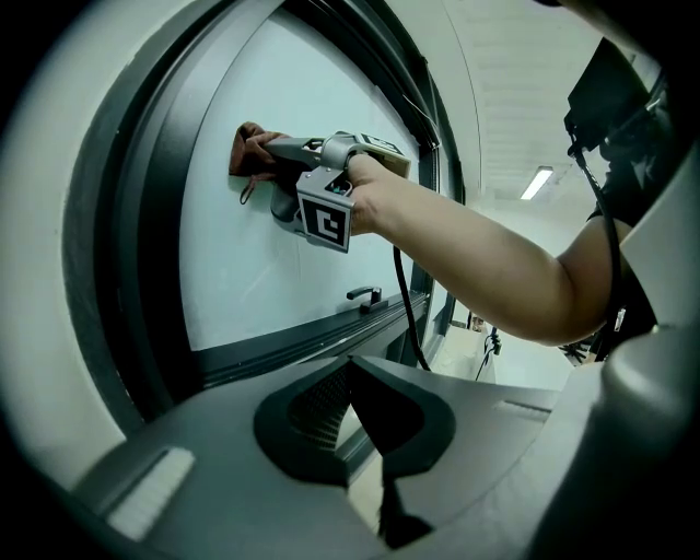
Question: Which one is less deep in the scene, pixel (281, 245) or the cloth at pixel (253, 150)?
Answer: the cloth at pixel (253, 150)

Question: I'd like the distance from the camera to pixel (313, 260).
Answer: approx. 12.3 in

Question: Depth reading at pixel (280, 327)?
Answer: approx. 10.7 in

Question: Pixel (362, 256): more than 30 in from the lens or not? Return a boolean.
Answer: false

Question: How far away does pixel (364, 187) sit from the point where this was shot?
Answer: approx. 5.6 in

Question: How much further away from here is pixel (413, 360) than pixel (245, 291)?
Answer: approx. 24.2 in

